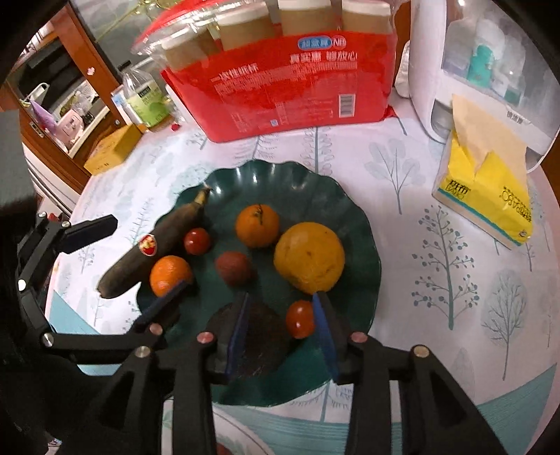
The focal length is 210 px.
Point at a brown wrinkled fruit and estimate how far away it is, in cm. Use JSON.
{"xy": [233, 267], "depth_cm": 15.8}
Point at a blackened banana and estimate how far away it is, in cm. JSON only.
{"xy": [139, 255], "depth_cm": 17.8}
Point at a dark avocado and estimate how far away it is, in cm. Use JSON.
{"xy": [259, 336], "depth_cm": 12.3}
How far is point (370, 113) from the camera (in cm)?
24.0
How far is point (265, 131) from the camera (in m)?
0.276
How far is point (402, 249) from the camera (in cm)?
18.1
